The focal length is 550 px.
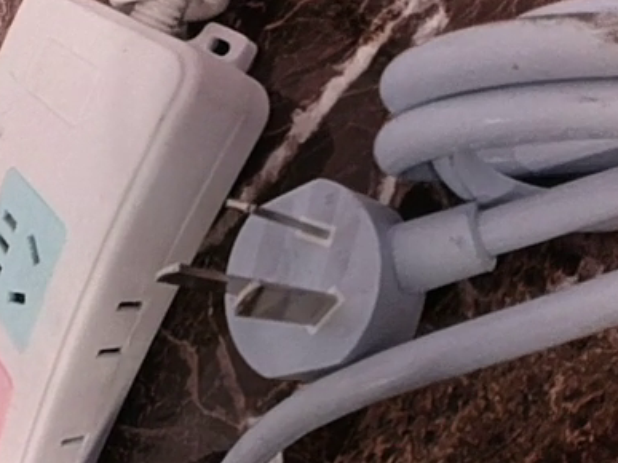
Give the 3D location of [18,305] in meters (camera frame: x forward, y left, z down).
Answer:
(0.115, 0.068, 0.016)

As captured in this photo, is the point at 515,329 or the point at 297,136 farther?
the point at 297,136

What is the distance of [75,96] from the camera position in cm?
11.1

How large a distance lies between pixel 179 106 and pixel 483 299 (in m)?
0.066

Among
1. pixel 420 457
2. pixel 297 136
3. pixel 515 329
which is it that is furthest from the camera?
pixel 297 136

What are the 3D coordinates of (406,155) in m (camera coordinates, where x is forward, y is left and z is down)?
(0.072, -0.013, -0.010)

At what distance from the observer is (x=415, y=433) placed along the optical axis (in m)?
0.099

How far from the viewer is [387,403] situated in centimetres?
10.3

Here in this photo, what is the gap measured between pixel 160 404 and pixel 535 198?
102 mm

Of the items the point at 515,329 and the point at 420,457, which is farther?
the point at 420,457

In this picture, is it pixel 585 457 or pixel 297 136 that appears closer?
pixel 585 457

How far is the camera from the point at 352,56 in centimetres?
11.4

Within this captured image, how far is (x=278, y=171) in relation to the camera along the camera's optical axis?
0.392 ft

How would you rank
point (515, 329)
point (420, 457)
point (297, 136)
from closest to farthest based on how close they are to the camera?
point (515, 329) → point (420, 457) → point (297, 136)

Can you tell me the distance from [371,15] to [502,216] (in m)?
0.059

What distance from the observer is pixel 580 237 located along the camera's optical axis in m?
0.089

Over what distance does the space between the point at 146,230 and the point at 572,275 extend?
0.272ft

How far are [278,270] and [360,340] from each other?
1.9cm

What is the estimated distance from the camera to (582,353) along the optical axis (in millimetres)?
87

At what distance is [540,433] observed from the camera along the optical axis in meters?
0.088

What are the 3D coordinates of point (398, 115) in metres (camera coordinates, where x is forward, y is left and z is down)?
(0.072, -0.012, -0.016)

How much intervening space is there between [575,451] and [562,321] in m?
0.035

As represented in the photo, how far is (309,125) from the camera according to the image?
0.117 m
